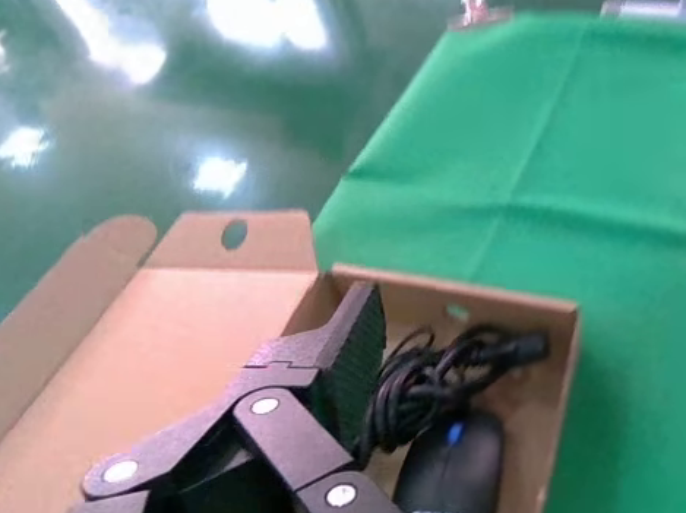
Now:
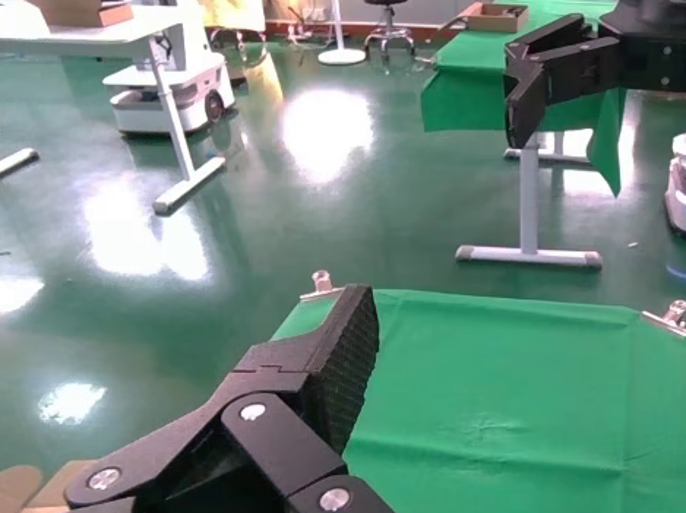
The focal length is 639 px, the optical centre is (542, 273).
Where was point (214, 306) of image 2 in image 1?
[336, 72]
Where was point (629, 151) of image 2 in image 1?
out of view
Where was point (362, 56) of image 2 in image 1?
out of view
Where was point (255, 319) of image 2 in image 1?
[379, 85]
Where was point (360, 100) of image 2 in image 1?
out of view
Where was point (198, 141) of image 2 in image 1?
out of view
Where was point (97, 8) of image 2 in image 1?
out of view
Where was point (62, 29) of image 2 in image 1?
out of view
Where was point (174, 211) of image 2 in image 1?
out of view
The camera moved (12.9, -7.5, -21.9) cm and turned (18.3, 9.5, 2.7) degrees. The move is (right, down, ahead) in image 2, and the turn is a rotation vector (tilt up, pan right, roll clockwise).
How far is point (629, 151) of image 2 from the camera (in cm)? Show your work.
Same point in image 1: out of view, so can't triangulate
Estimated depth ~ 327.8 cm
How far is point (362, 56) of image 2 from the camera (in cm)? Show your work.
Same point in image 1: out of view, so can't triangulate
Estimated depth ~ 473.2 cm
